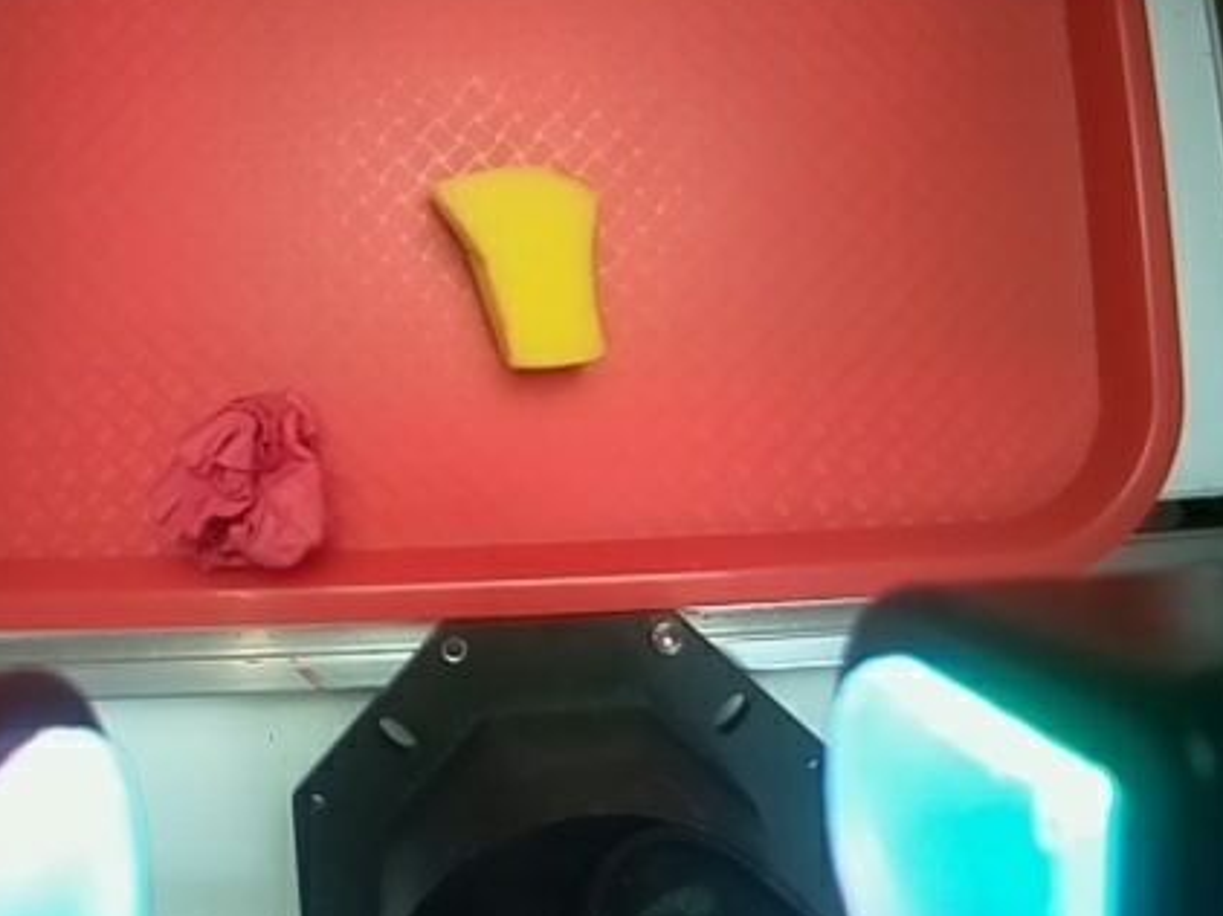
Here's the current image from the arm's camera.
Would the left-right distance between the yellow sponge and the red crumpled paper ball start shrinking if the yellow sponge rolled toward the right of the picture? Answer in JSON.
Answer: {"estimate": "no"}
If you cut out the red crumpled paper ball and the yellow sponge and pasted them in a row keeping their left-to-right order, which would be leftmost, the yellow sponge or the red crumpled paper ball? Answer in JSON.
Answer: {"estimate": "the red crumpled paper ball"}
